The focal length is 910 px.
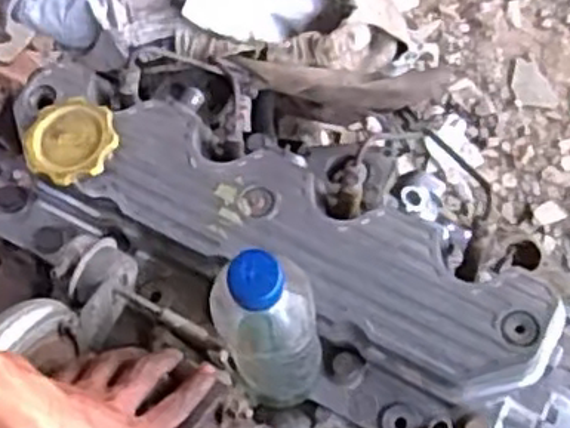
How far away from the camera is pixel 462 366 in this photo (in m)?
0.651

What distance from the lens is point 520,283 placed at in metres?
0.672

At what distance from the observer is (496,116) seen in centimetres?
140.4

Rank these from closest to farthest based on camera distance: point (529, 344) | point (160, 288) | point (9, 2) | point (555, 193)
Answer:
point (529, 344) → point (160, 288) → point (9, 2) → point (555, 193)

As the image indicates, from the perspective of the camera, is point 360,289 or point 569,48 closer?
point 360,289

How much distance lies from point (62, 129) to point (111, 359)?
0.733 ft

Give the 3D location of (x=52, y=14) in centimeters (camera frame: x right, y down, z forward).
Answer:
(-22.1, -19.0, 85.3)

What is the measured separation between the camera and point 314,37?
2.652 feet

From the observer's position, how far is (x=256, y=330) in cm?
54.6

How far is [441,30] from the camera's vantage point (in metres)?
1.445

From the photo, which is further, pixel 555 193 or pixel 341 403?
pixel 555 193

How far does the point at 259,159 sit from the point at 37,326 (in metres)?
0.215

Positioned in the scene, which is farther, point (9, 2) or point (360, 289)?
point (9, 2)

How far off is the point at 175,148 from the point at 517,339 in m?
0.306

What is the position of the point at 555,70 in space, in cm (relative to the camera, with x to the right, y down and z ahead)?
(43.2, -22.9, 142.2)

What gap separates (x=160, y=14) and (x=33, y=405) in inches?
17.52

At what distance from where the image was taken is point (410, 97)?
866mm

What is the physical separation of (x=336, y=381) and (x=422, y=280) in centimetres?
10.4

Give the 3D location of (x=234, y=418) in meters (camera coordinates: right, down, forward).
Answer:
(-0.033, 0.135, 0.624)

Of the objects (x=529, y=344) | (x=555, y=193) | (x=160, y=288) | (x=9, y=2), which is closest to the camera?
(x=529, y=344)

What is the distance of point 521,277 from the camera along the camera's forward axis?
678 millimetres

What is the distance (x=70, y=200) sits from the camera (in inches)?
30.32

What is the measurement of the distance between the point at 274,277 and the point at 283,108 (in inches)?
20.62
